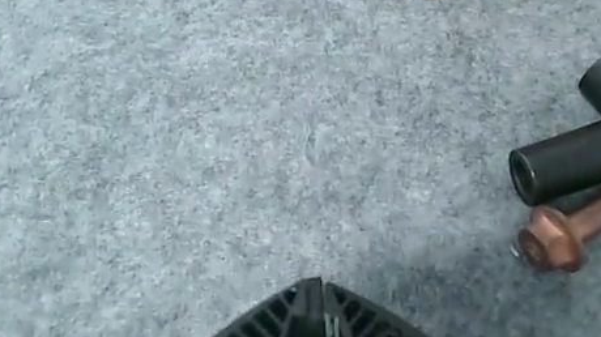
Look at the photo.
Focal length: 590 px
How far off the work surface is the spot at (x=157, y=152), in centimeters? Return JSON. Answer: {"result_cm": 0.0}
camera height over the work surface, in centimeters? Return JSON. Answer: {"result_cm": 17.0}
